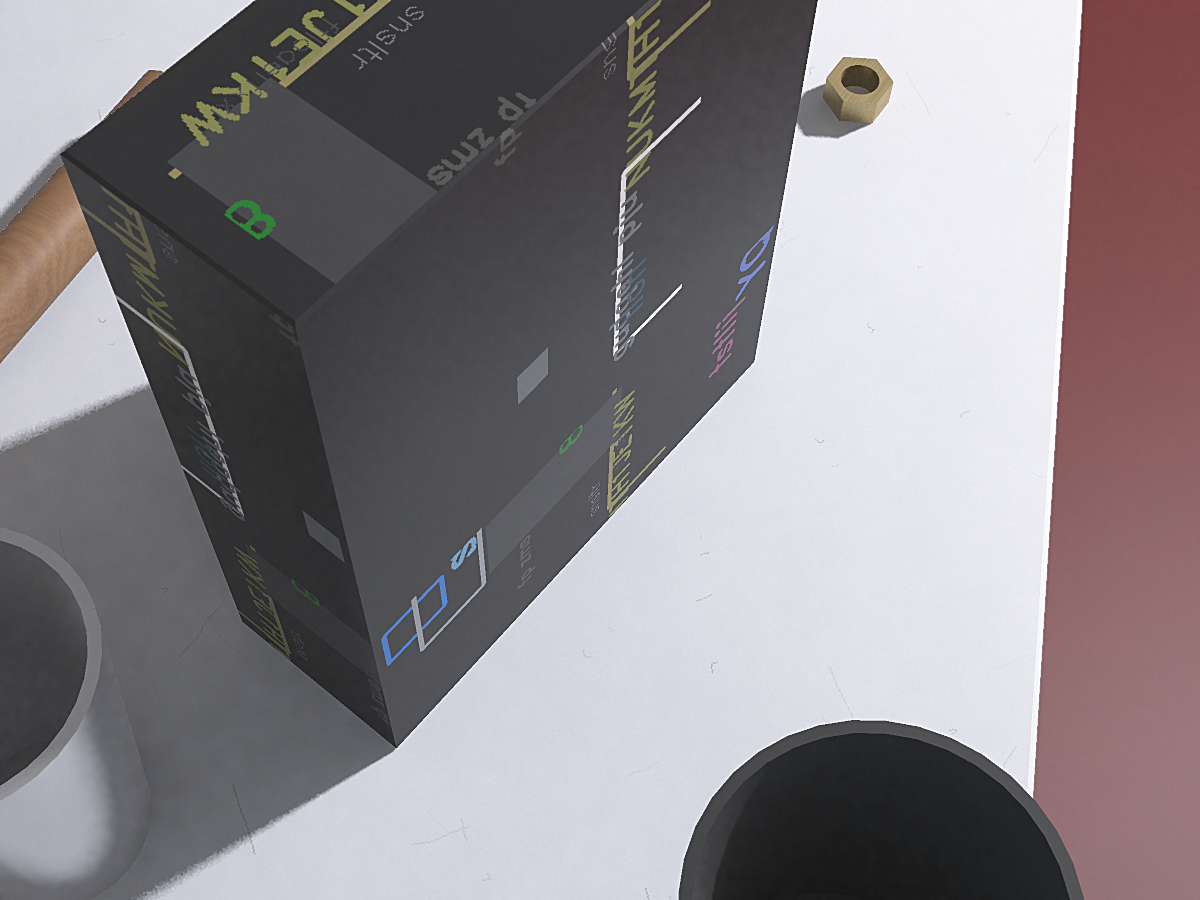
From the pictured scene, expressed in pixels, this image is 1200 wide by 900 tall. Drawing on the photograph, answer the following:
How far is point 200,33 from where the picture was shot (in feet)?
1.93

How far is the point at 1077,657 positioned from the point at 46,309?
3.630 feet

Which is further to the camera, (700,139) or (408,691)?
(408,691)

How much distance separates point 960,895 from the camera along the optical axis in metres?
0.41

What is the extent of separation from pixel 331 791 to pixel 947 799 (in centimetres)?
16.4

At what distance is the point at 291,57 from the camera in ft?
1.04

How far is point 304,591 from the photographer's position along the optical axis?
409 mm

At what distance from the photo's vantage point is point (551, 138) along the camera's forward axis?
32.5 centimetres

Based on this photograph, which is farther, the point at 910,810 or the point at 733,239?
the point at 733,239

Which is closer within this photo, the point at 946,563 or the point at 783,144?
the point at 783,144

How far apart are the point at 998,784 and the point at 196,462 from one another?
0.629ft

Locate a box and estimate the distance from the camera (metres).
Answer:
[439,295], 0.325 metres

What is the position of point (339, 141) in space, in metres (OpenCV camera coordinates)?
(-0.046, -0.055, 0.308)

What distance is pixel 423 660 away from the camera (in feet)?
1.44

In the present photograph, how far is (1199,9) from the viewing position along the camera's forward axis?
1.82m

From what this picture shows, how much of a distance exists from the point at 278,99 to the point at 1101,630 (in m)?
1.26

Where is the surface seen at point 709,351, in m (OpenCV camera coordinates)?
(0.031, -0.027, 0.483)

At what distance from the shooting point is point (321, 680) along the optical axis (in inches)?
18.31
